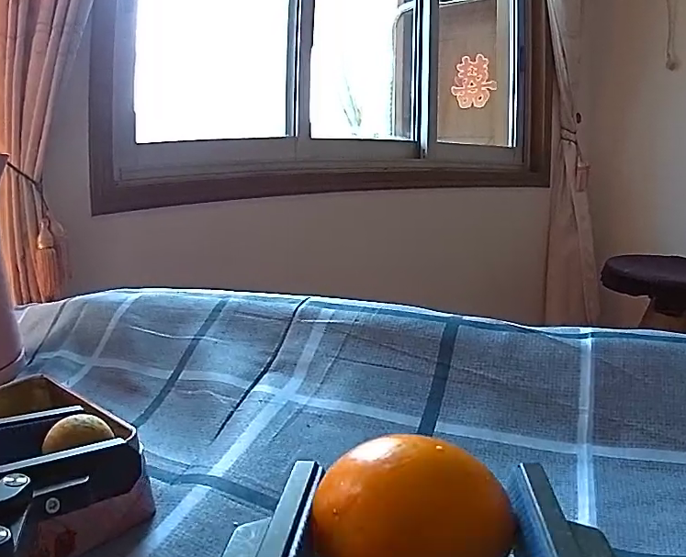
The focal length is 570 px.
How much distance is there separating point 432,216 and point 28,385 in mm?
1664

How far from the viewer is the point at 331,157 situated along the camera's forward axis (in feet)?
5.494

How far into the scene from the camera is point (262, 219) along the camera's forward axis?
149.1 cm

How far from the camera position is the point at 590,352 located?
1.227 feet

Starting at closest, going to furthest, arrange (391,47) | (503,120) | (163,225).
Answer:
(163,225) → (391,47) → (503,120)

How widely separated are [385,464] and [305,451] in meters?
0.255

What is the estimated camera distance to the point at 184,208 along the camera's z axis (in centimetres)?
134.3

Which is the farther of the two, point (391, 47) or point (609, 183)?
point (609, 183)

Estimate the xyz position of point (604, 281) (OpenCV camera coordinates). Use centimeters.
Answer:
(95.5, -0.2, 191.3)

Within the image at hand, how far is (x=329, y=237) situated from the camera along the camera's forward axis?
164.4cm

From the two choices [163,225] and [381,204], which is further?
[381,204]

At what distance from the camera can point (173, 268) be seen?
4.424 ft

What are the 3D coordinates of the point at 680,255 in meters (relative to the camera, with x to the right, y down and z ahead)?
(1.459, -0.128, 2.140)

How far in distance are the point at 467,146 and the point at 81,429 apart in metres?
2.062

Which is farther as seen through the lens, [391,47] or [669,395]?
[391,47]

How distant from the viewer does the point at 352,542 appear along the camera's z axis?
8.9 centimetres

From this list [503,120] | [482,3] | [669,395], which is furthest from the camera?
[503,120]

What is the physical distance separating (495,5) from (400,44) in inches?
24.85

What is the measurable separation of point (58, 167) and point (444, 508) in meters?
1.252

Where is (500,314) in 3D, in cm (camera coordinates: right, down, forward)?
(63.6, 14.2, 222.5)

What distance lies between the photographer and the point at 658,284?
5.695ft

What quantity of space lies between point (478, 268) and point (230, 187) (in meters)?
1.074

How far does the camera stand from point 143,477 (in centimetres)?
27.9
